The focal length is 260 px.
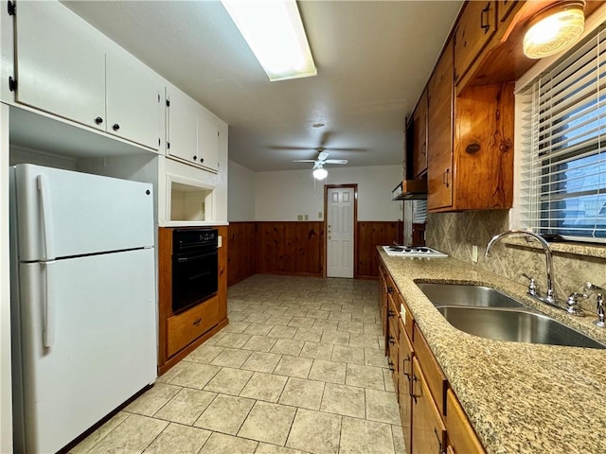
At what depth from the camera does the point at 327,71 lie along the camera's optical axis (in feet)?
6.41

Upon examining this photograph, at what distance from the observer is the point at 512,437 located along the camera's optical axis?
423 millimetres

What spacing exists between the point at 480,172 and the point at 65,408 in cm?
263

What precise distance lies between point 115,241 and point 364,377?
6.63 feet

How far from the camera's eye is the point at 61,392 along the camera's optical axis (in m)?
1.31

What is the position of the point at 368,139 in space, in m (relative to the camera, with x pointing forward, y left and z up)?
(3.61, -0.93, 1.24)

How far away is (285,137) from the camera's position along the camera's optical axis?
11.5 feet

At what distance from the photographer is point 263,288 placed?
15.1 ft

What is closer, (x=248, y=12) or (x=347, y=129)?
(x=248, y=12)

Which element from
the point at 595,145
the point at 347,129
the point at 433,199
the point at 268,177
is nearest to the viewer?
the point at 595,145

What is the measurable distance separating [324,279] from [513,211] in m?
4.16

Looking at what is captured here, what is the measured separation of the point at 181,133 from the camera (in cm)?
223

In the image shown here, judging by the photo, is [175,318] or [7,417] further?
[175,318]

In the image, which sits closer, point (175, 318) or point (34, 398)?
point (34, 398)

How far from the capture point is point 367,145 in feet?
12.8

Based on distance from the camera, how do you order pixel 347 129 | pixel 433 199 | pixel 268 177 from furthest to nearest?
pixel 268 177 > pixel 347 129 > pixel 433 199

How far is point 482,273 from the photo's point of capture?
5.50 feet

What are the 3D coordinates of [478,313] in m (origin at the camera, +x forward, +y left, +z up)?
(1.21, -0.83, -0.41)

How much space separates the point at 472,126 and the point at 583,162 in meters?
0.55

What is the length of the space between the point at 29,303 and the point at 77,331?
10.9 inches

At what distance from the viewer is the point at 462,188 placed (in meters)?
1.53

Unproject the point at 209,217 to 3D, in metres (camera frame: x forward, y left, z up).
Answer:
(2.74, 1.00, 0.11)

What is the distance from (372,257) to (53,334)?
4954 millimetres
